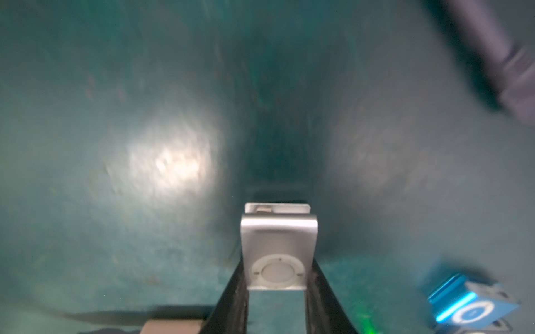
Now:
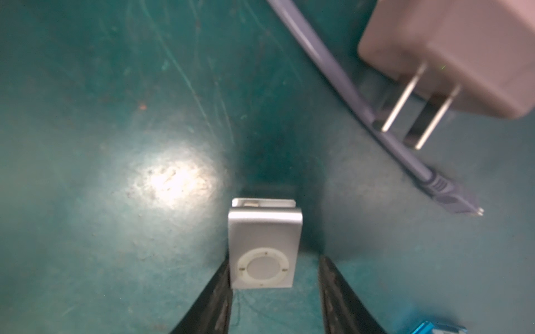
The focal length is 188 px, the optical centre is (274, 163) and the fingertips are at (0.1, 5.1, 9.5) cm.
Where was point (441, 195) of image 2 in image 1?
[517, 87]
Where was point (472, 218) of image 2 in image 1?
out of view
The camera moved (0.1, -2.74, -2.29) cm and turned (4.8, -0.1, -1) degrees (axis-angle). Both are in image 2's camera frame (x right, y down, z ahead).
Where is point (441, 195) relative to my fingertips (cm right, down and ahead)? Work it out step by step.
In image 1: (517, 87)
Lens distortion: small
Corrected for the turn = (517, 87) rotated by (-4.8, 0.1, 1) degrees = (512, 109)
Disparity in y = 109 - 195 = -86 px
Pixels from centre = 109 - 163 = -54 px
Depth = (focal length * move down - pixels from centre * move ahead) / disparity = (188 * (-2.74) - (-54) * (-2.29)) / (-86) = (-515.12 - 123.66) / (-86) = -638.78 / (-86) = 7.4 cm
Right of the camera = (x - centre x) * depth / focal length = (441 - 274) * 7.4 / 188 = 6.6 cm
Down from the camera = (y - centre y) * depth / focal length = (195 - 163) * 7.4 / 188 = 1.3 cm
From the fingertips = (right, down, depth) - fingertips = (6.6, 1.3, 7.4) - (0.1, 5.1, 9.5) = (6.5, -3.8, -2.1) cm
Between the fingers? no
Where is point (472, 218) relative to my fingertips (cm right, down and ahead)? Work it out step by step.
In image 1: out of view, so can't triangulate
Estimated depth: about 9.1 cm
Right of the camera: about 9.6 cm
Down from the camera: about 2.5 cm
From the fingertips = (right, down, depth) - fingertips = (9.6, 2.5, 9.1) - (0.1, 5.1, 9.5) = (9.5, -2.6, -0.4) cm
Between the fingers? no
